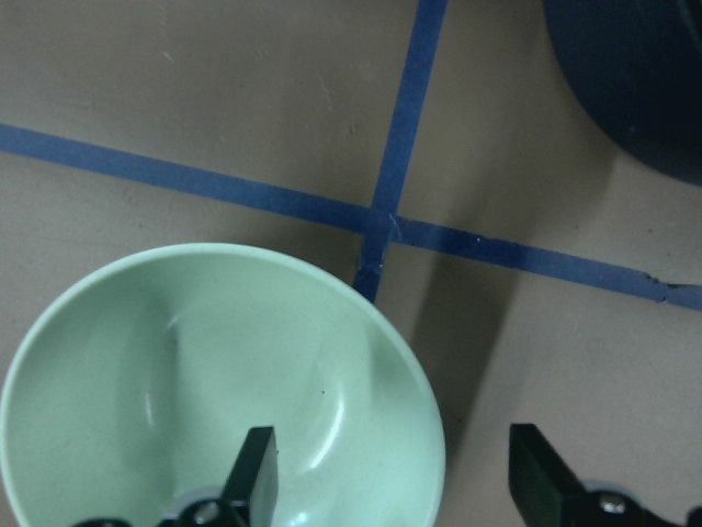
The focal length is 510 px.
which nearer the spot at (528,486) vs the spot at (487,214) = the spot at (528,486)
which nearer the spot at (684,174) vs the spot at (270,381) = the spot at (684,174)
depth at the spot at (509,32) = 17.9 cm
